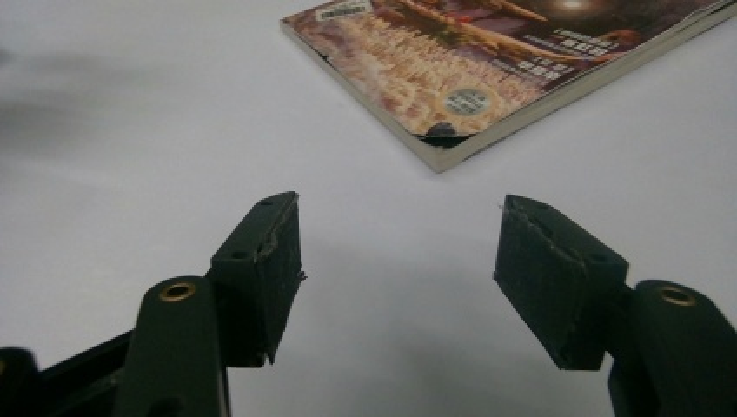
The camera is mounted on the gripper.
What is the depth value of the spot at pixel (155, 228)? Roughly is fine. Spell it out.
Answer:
Seventeen centimetres
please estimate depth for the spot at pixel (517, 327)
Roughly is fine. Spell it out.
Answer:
Thirteen centimetres
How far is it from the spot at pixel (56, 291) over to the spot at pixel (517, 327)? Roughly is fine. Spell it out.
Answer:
Eighteen centimetres
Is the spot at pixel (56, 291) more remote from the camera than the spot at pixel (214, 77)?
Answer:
No
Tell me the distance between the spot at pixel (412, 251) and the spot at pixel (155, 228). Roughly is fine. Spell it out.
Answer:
Twelve centimetres
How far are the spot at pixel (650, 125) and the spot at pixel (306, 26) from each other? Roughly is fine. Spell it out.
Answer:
Twenty-one centimetres
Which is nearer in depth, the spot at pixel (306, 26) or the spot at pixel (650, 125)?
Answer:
The spot at pixel (650, 125)
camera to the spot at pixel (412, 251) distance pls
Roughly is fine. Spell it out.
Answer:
Fifteen centimetres
